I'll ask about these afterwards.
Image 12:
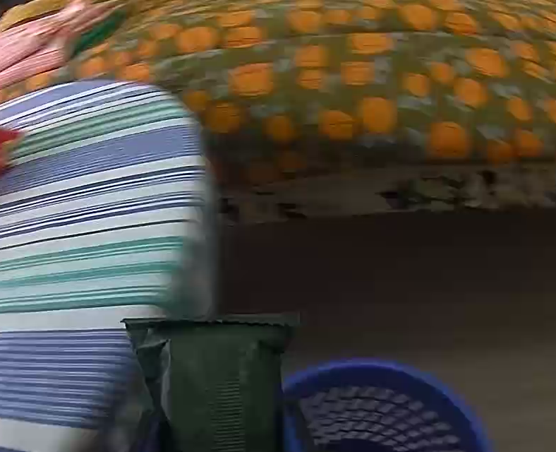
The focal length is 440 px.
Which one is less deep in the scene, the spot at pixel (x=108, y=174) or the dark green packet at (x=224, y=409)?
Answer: dark green packet at (x=224, y=409)
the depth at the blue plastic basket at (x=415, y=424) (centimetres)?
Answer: 41.9
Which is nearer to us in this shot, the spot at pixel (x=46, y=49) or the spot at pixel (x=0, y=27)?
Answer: spot at pixel (x=46, y=49)
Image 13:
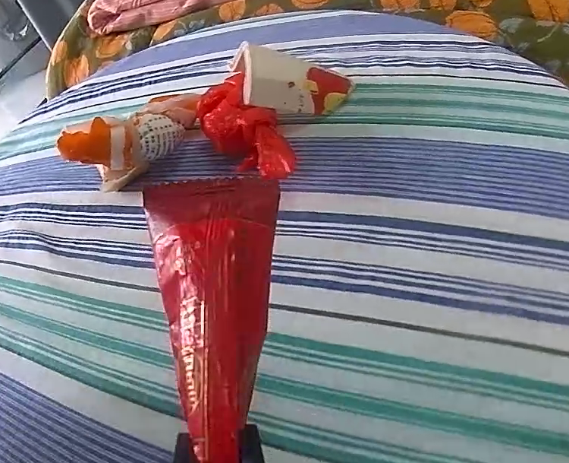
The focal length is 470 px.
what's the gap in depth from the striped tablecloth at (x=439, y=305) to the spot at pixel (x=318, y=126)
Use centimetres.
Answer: 11.1
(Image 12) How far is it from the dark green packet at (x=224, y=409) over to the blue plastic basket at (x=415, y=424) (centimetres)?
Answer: 39.4
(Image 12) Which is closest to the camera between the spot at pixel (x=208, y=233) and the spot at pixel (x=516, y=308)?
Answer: spot at pixel (x=208, y=233)
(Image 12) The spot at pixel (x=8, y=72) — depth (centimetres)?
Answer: 55.3
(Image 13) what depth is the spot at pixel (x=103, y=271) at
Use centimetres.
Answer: 26.5
